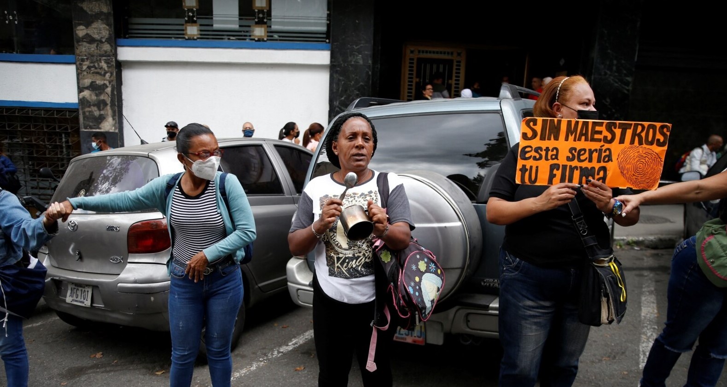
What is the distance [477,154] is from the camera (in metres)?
3.38

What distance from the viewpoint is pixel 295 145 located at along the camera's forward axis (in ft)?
17.5

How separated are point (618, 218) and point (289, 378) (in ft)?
8.43

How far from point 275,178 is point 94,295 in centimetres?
179

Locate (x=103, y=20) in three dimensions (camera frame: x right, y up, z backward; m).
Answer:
(-5.18, 3.45, -9.80)

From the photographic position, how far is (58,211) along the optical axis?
240 cm

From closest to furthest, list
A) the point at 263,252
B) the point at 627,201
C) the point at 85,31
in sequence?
the point at 627,201 → the point at 263,252 → the point at 85,31

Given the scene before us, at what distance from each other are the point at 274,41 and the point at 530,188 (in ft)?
28.6

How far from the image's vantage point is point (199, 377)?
3.63 meters

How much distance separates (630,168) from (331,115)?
800 centimetres

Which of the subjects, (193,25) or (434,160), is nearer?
(434,160)

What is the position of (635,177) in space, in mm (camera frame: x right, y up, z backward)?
(1162, 67, -2104)

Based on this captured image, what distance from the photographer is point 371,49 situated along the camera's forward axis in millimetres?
9609

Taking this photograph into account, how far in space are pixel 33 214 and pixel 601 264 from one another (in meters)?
8.12

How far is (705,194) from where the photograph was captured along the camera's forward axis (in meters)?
2.27

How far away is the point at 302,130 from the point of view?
10.1 meters

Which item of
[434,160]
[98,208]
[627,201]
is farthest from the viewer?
[434,160]

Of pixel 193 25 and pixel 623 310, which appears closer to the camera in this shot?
pixel 623 310

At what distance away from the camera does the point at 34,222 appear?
2553 millimetres

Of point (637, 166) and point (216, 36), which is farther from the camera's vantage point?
point (216, 36)

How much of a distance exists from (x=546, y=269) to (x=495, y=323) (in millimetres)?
928

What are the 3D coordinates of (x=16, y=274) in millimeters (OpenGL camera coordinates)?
(-2000, -464, -2832)

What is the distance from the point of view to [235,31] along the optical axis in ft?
33.0
